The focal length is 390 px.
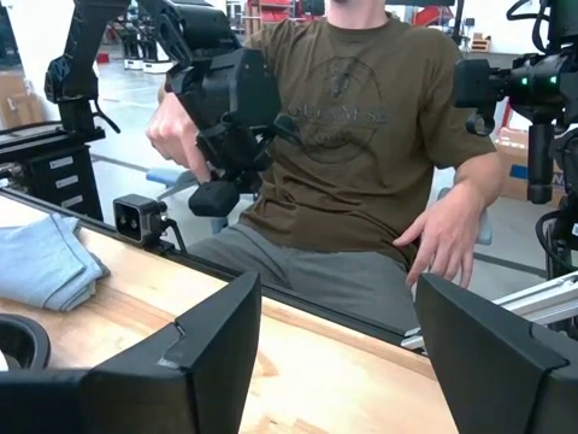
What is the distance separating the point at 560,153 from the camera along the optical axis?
0.393 metres

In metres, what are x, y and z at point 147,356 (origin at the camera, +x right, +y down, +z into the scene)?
(-0.022, 0.022, 0.062)

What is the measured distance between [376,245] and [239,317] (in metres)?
0.708

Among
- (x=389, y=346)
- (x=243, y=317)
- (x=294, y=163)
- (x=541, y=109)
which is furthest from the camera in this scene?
(x=294, y=163)

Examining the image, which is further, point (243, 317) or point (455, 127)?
point (455, 127)

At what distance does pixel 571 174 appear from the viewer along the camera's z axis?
386 mm

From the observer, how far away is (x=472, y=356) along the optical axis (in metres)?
0.076

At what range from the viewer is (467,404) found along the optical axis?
0.258ft

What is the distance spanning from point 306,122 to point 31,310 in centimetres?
50.9

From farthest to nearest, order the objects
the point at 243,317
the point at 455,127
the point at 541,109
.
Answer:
the point at 455,127, the point at 541,109, the point at 243,317

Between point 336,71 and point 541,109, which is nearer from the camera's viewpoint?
point 541,109

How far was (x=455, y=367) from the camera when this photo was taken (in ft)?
0.273

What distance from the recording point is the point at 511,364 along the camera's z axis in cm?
6.4

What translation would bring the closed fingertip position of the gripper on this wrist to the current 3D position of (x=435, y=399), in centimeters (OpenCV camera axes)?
(8.9, 10.9, 16.0)

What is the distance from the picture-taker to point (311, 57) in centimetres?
68.3

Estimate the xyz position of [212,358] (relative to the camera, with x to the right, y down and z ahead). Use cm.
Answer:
(-1.3, 2.4, 6.7)

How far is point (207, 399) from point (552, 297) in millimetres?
247

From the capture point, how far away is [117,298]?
14.61 inches

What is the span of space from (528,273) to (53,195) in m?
1.721

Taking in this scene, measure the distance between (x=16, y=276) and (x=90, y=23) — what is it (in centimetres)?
49.2

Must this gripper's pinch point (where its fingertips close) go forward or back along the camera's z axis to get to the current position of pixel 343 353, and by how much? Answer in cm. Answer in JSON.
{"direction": "forward", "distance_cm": 19.9}

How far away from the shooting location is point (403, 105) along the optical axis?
2.123 feet

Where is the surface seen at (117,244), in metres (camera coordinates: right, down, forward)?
(-0.200, 0.032, 0.461)

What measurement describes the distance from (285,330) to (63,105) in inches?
29.27

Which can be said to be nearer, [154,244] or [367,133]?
[154,244]

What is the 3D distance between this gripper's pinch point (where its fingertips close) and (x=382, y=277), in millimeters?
645

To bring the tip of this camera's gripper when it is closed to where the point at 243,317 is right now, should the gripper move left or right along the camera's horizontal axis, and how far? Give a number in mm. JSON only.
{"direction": "left", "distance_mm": 24}
